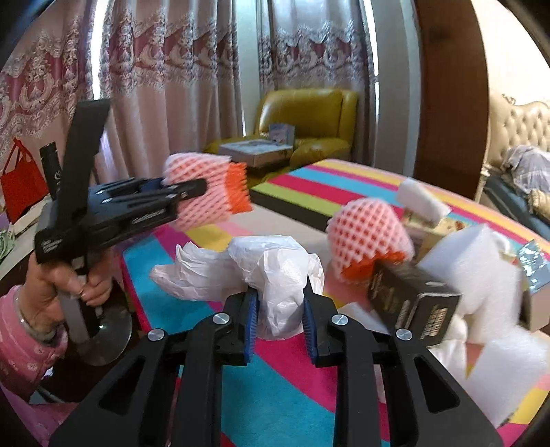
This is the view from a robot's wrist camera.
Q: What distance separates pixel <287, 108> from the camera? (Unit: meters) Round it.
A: About 1.50m.
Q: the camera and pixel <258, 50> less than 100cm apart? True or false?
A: false
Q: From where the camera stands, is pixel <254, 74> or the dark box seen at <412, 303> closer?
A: The dark box seen at <412, 303> is the nearer one.
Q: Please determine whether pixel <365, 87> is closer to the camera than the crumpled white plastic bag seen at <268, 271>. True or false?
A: false
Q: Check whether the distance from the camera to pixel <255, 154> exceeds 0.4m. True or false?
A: true
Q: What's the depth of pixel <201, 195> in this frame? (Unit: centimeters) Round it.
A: About 21cm from the camera.
